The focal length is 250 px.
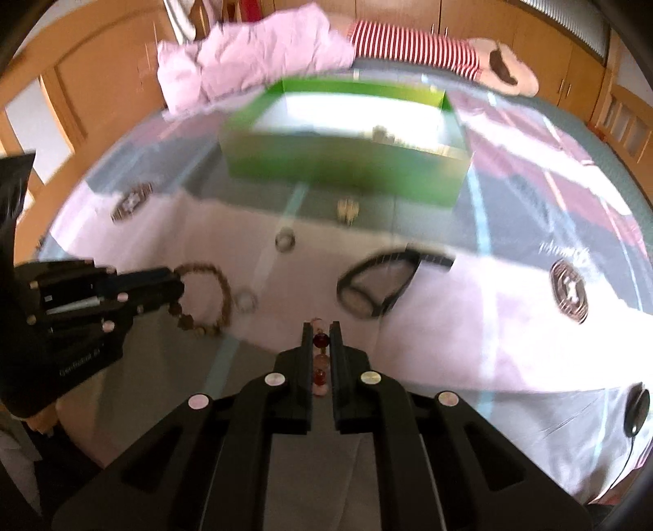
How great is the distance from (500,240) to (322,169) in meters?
0.21

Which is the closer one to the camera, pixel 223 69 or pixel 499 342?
pixel 499 342

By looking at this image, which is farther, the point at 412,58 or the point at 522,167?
the point at 412,58

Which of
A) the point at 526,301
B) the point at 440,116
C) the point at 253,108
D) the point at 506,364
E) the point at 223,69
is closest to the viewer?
the point at 506,364

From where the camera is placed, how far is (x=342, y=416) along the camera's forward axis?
0.06 metres

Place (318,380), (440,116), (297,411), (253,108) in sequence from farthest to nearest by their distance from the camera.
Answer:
(440,116), (253,108), (318,380), (297,411)

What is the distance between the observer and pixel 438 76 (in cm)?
58.8

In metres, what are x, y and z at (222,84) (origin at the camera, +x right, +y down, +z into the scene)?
(-0.238, -0.432, 0.450)

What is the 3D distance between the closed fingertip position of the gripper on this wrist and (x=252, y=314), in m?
0.09

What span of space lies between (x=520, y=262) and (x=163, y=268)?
0.33 metres

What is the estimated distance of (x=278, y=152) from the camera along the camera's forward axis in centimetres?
24.8

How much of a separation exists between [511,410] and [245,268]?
268 mm

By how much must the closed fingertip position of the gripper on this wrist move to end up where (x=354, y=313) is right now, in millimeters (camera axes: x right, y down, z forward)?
(25, 1, 66)

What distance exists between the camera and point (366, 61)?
64.9cm

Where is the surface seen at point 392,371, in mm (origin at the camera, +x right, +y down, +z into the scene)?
(51, 77, 167)

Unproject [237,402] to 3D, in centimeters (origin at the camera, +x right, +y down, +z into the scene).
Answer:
(-2.5, 4.1, 6.4)

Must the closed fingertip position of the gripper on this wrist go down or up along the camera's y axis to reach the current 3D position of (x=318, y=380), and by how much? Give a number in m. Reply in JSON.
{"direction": "down", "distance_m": 0.021}

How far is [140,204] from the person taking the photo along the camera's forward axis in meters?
0.29

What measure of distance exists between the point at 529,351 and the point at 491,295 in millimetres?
68

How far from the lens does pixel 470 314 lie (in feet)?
0.61

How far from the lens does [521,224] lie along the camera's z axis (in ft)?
0.77

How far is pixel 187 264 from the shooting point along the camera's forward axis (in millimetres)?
229

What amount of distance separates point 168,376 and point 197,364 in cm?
3.2

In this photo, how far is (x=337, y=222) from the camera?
0.809 ft

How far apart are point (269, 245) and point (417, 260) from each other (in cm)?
13.6

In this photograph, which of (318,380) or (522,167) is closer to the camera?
(318,380)

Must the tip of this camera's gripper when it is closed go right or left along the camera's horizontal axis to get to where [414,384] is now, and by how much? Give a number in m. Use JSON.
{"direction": "right", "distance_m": 0.067}
